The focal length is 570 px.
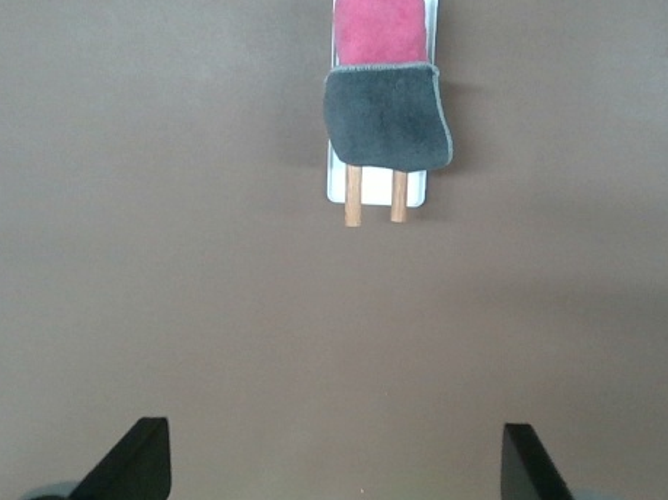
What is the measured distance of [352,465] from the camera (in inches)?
27.62

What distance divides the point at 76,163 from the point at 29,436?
1.197 feet

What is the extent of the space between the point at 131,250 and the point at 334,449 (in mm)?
341

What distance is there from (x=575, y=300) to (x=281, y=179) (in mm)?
356

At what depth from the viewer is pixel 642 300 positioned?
60.7cm

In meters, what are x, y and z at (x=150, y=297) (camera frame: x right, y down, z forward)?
(-0.215, 0.056, 0.683)

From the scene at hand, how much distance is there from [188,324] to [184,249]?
0.093m

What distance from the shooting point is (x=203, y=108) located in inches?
24.48

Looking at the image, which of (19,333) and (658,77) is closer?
(658,77)

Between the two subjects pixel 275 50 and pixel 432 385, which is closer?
pixel 275 50

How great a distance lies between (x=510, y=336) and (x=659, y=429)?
21.4 cm

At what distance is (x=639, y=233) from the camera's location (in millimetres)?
591

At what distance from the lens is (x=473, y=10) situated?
562 mm

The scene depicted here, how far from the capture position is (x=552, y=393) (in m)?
0.646

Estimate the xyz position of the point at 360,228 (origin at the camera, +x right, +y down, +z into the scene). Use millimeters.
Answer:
(30, -24, 631)

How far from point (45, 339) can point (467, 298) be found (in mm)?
513

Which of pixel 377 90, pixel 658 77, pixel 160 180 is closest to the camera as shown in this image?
pixel 377 90

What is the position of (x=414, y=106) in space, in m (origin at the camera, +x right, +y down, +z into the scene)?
(0.067, -0.120, 0.465)

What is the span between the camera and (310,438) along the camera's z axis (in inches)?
27.57

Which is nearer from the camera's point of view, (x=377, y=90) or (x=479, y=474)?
(x=377, y=90)

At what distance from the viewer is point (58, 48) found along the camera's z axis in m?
0.627

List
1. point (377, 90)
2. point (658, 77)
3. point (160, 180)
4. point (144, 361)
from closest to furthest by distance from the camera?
1. point (377, 90)
2. point (658, 77)
3. point (160, 180)
4. point (144, 361)

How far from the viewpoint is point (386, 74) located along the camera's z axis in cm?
45.9
